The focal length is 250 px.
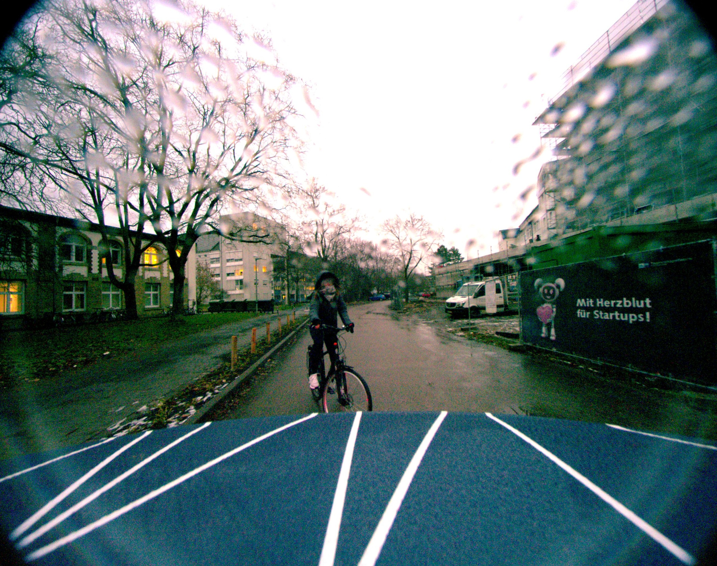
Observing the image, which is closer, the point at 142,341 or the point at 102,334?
the point at 142,341

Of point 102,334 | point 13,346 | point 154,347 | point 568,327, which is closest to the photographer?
point 568,327

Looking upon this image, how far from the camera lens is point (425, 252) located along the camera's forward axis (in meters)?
29.0

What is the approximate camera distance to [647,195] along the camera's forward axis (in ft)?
65.1

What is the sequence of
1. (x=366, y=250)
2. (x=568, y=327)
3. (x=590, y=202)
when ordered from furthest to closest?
(x=366, y=250) → (x=590, y=202) → (x=568, y=327)

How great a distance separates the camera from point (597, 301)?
14.6 feet

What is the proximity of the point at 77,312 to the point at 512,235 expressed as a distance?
3538 inches

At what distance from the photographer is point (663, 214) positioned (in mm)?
14786

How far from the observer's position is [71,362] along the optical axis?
6.31 meters

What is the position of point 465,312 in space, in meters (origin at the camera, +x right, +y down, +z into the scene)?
(6.30, 1.59, 15.07)

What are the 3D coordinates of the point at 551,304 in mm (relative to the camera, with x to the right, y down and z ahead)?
(4141, 404, 5442)

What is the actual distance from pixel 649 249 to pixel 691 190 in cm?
2138

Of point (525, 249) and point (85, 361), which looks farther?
point (525, 249)

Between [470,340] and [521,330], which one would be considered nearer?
[521,330]

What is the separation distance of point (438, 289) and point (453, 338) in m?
39.7

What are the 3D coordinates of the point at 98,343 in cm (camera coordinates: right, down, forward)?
(-942, 206, 908)

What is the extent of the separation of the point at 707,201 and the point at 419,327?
16390 millimetres

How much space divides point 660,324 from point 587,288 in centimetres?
119

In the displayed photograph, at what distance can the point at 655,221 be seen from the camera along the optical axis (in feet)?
49.8

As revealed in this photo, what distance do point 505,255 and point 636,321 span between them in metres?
27.8

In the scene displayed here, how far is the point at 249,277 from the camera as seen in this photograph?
53.3 meters

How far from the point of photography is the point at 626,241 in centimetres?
530

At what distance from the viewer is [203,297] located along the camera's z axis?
46305mm
